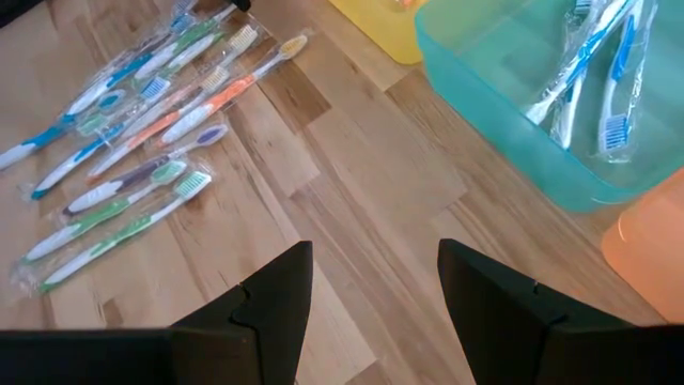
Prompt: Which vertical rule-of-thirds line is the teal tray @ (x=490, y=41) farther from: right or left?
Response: Left

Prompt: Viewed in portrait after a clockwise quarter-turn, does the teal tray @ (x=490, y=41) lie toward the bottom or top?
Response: Bottom

